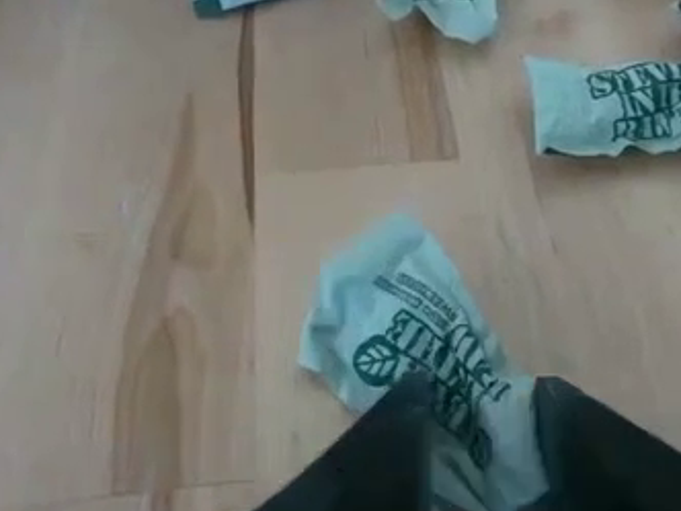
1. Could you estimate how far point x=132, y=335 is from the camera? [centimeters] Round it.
12 centimeters, roughly.
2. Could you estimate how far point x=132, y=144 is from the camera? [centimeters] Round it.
15 centimeters, roughly.
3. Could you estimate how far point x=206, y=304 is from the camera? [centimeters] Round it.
12 centimeters, roughly.
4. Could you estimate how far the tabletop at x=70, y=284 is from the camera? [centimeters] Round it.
13 centimeters, roughly.
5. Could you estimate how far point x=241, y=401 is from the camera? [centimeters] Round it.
11 centimeters, roughly.
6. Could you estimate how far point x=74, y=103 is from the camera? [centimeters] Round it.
15 centimeters, roughly.
